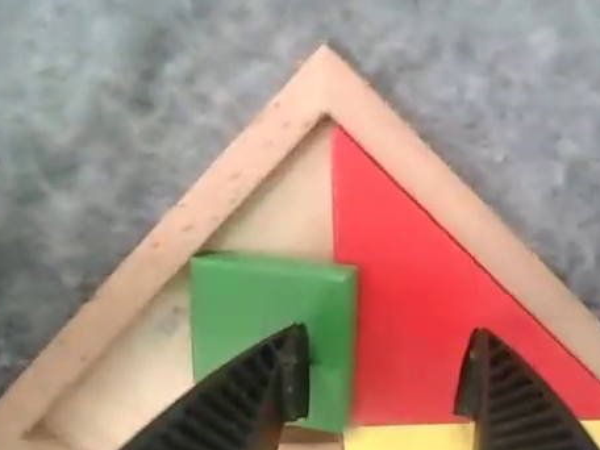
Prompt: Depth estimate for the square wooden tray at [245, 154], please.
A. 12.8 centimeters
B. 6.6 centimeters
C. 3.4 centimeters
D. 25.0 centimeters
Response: A

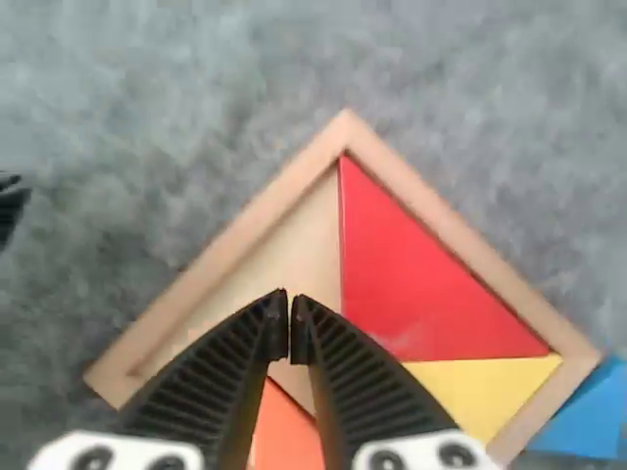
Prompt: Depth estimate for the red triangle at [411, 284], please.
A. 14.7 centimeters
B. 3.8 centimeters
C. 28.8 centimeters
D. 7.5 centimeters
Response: A

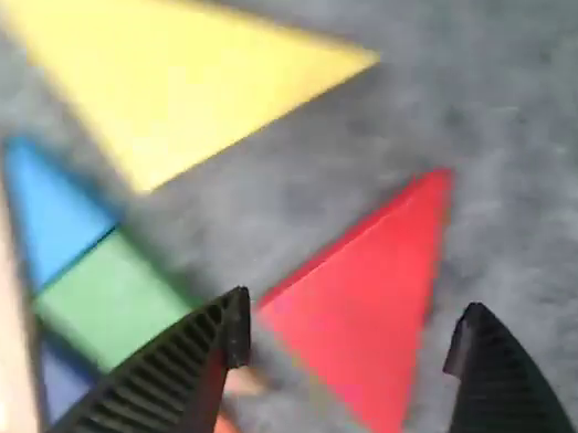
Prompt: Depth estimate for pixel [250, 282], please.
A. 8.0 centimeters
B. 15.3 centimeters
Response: B

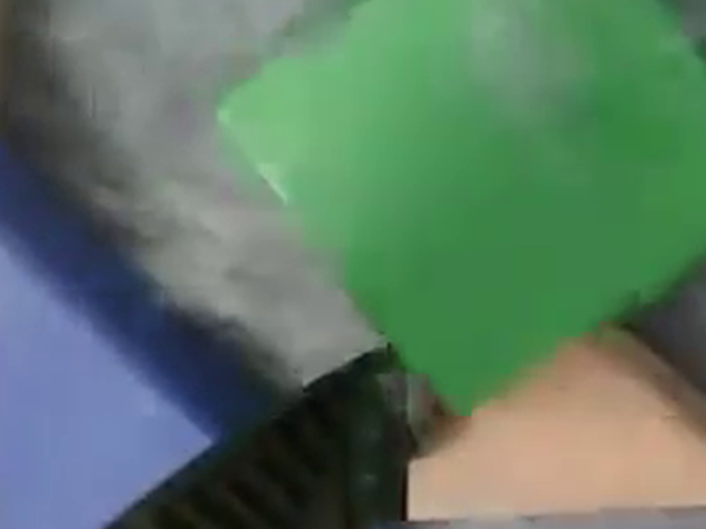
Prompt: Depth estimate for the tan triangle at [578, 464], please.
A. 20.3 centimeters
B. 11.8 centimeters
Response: B

